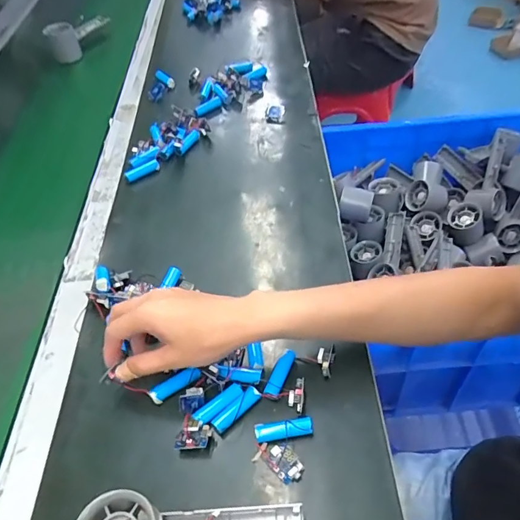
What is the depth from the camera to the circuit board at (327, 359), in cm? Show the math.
Edges: (332, 344), (324, 378)
Actual span across the view ≈ 3.4 cm
Span in the image = √((332 − 324)² + (378 − 344)²) = 35 px
Focal length ≈ 440 px
Distance from the camera = focal length × actual span / span in the image = 440 × 3.4 / 35 = 42.7 cm
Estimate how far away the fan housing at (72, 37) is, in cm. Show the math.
Edges: (42, 33), (109, 21)
Actual span across the view ≈ 13.8 cm
Span in the image = √((109 − 42)² + (33 − 21)²) = 68 px
Distance from the camera = focal length × actual span / span in the image = 440 × 13.8 / 68 = 89.3 cm
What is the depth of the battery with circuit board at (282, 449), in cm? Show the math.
Edges: (285, 420), (285, 483)
Actual span across the view ≈ 5.4 cm
Span in the image = 483 − 420 = 63 px
Distance from the camera = focal length × actual span / span in the image = 440 × 5.4 / 63 = 37.7 cm
